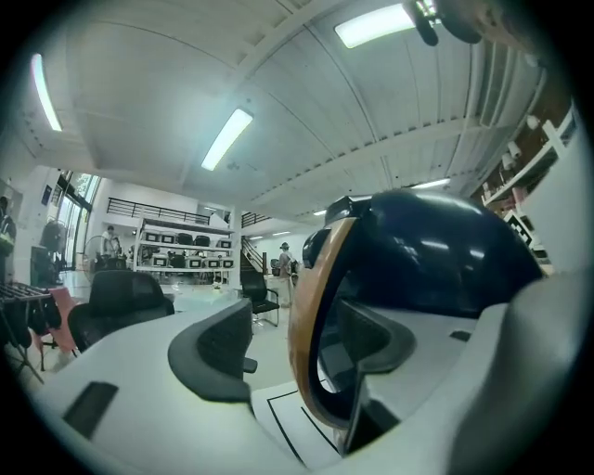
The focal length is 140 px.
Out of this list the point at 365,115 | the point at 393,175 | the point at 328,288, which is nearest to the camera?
the point at 328,288

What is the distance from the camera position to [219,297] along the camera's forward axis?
1.776 m

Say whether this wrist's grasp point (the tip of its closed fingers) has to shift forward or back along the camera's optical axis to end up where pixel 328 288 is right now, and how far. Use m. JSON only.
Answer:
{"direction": "back", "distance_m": 0.033}

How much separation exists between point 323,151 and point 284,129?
0.751 meters

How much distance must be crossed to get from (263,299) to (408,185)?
4297mm

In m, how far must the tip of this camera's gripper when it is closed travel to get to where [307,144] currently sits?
2.279

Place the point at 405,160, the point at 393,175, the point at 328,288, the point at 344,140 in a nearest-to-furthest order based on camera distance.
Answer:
the point at 328,288, the point at 344,140, the point at 405,160, the point at 393,175

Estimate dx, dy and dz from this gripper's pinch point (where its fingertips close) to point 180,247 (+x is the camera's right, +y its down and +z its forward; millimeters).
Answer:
(-2073, 206, 1979)

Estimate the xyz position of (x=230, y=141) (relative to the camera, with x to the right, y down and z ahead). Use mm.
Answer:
(-736, -1037, 1336)

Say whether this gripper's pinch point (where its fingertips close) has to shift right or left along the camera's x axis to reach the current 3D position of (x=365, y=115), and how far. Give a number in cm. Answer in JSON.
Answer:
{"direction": "right", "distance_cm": 86.3}

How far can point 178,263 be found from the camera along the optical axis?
2.079m

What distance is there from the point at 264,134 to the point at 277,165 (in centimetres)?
74.4

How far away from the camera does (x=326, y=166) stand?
2366 millimetres

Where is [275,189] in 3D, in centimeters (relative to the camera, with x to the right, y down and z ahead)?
(-48.7, -102.4, 321.3)

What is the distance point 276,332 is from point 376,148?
335.1 centimetres

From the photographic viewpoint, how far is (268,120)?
1.448 meters

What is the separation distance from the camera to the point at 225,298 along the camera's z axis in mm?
1961

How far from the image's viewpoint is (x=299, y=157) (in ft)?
7.191

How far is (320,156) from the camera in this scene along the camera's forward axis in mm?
2173

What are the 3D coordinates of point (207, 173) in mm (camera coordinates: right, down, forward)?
(-1731, -1176, 2359)

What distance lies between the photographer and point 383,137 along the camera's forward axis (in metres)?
1.656

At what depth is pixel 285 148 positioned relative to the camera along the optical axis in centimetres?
198.5

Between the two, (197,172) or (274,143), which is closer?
(274,143)

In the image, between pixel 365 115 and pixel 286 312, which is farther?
pixel 286 312

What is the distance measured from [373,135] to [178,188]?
378.5 centimetres

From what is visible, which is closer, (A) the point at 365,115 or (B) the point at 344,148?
(A) the point at 365,115

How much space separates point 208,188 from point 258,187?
122.0cm
